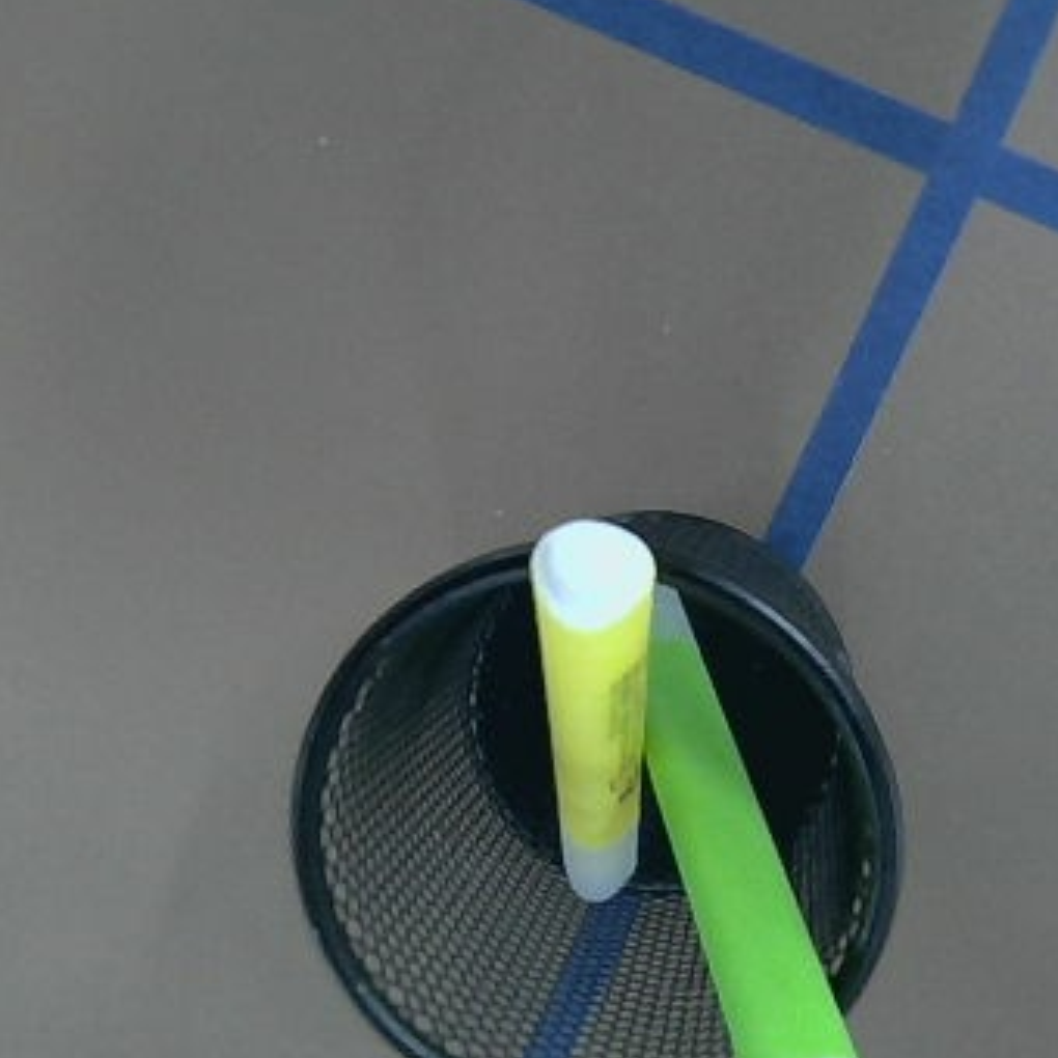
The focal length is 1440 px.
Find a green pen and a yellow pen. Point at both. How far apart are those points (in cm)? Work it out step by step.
Green pen: pixel (791, 1040), depth ~ 18.6 cm
Yellow pen: pixel (592, 567), depth ~ 18.1 cm
Gap across the image ~ 6.6 cm
Depth gap = 18.6 - 18.1 = 0.5 cm
Distance = sqrt(gap across the image**2 + depth gap**2) = sqrt(6.6**2 + 0.5**2) = 6.6 cm
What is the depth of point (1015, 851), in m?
0.299
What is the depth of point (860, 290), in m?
0.280
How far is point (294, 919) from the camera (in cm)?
32.2
